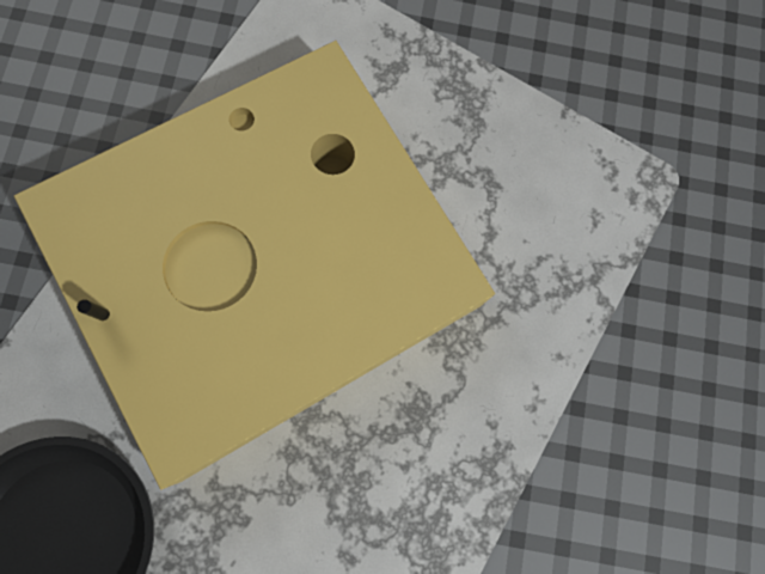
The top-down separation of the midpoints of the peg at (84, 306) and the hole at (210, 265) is 2.0 inches.
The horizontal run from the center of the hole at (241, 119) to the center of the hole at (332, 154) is 1.8 inches.
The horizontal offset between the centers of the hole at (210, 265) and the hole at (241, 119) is 2.9 inches.
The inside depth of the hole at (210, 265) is 0.2 inches.
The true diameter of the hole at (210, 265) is 1.7 inches.
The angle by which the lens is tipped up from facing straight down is 13 deg.
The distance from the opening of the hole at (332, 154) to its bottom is 1.0 inches.
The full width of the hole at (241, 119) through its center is 0.5 inches.
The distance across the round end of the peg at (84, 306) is 0.2 inches.
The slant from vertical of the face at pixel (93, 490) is 90 deg.
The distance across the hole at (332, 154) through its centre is 0.8 inches.
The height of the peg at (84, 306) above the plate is 0.8 inches.
